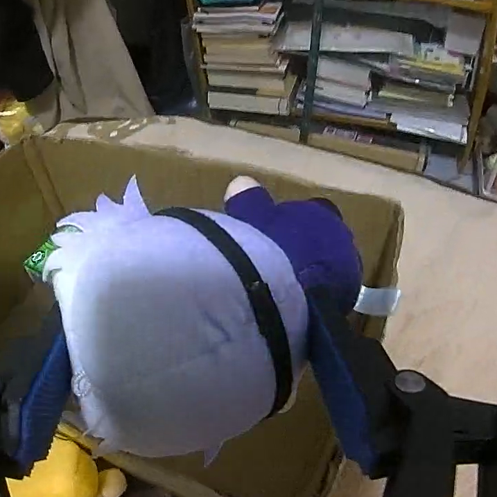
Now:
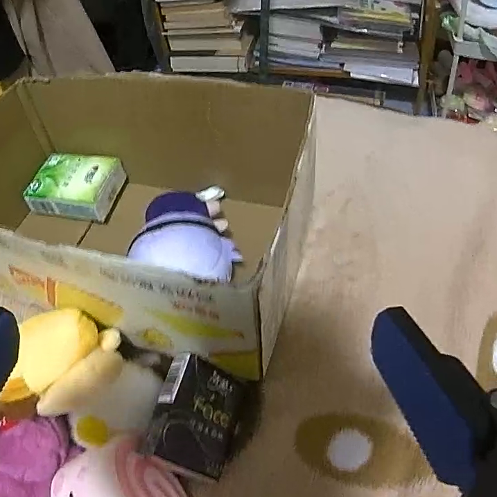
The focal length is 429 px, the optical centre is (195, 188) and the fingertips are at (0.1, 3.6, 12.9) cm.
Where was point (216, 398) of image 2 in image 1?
out of view
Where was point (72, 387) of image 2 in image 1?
out of view
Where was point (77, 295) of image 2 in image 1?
[75, 431]
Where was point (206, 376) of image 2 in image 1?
out of view
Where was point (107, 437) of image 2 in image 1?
out of view
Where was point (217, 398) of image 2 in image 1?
out of view
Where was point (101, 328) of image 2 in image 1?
[103, 467]
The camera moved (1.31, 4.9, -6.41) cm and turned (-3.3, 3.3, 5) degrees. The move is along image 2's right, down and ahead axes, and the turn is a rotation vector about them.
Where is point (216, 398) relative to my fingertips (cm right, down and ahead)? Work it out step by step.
In image 1: out of view, so can't triangulate
Depth ≈ 22.0 cm
Right of the camera ≈ 1.2 cm
Down from the camera ≈ 11.8 cm
From the fingertips = (right, down, depth) − fingertips = (1.2, 11.8, 22.0) − (0.1, 3.6, 12.9) = (1.1, 8.2, 9.1) cm
If I closed now, would that point be between the fingertips? no
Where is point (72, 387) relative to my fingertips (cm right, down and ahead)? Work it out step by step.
In image 1: out of view, so can't triangulate
Depth ≈ 19.8 cm
Right of the camera ≈ -6.4 cm
Down from the camera ≈ 10.2 cm
From the fingertips = (right, down, depth) − fingertips = (-6.4, 10.2, 19.8) − (0.1, 3.6, 12.9) = (-6.5, 6.6, 6.9) cm
If I closed now, would that point be between the fingertips? no
